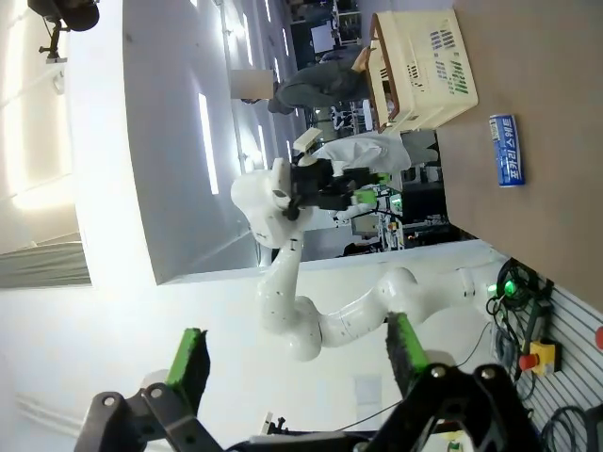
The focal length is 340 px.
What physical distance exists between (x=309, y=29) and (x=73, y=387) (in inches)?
283.32

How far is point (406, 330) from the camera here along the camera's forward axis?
12.5cm

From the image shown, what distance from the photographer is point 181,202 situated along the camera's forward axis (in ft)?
8.506

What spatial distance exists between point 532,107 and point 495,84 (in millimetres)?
147

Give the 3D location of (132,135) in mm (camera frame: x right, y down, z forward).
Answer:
(-1121, -658, 2032)

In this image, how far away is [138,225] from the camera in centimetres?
204.0

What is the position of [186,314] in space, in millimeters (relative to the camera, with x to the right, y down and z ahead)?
(-739, 542, 2097)

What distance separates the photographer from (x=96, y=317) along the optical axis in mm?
2156

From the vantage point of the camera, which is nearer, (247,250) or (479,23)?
(479,23)

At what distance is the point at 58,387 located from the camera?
2303mm

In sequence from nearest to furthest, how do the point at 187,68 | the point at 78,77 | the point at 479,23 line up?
the point at 479,23 < the point at 78,77 < the point at 187,68

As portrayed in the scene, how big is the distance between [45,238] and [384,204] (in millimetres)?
3404

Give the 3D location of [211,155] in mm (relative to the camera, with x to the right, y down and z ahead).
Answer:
(-863, -761, 3222)

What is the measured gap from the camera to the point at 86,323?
2.171 metres

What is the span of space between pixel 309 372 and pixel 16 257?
2687 millimetres

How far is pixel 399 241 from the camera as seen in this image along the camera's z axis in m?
3.189

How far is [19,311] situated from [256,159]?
11.249ft

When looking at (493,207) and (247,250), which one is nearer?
(493,207)

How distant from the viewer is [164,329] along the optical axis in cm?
212.0

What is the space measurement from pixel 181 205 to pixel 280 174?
215.8cm

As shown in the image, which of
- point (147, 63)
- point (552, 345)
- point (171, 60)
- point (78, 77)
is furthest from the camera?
point (171, 60)

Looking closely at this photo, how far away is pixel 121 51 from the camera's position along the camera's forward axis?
1904 mm

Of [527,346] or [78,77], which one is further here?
[78,77]
